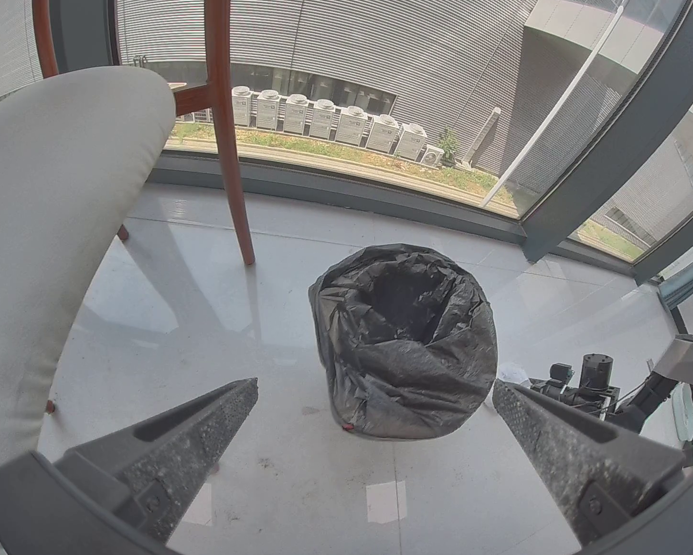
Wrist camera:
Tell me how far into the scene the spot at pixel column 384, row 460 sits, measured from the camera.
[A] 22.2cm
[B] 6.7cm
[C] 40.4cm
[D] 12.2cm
C
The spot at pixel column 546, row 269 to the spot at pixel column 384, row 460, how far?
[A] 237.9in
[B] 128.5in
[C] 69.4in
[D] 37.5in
D
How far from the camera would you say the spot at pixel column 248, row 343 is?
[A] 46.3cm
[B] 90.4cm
A
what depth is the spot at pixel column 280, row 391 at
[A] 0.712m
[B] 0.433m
B
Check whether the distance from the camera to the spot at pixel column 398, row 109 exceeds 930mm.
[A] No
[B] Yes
A
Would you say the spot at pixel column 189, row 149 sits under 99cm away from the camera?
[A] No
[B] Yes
B
